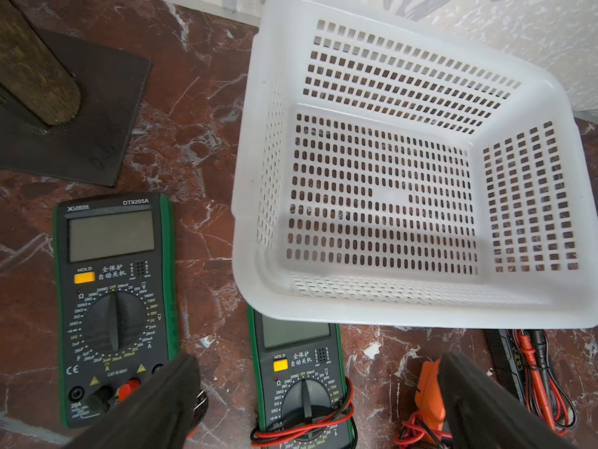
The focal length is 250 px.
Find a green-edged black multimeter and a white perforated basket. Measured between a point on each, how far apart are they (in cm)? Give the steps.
Green-edged black multimeter: at (114, 236), depth ~ 21.8 cm
White perforated basket: at (415, 212), depth ~ 32.1 cm
Offset in the image plane ~ 30.2 cm
Depth offset = 32.1 - 21.8 = 10.3 cm
Distance = sqrt(offset in the image plane**2 + depth offset**2) = sqrt(30.2**2 + 10.3**2) = 31.9 cm
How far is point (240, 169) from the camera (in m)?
0.177
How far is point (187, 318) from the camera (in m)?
0.240
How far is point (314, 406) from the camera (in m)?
0.222
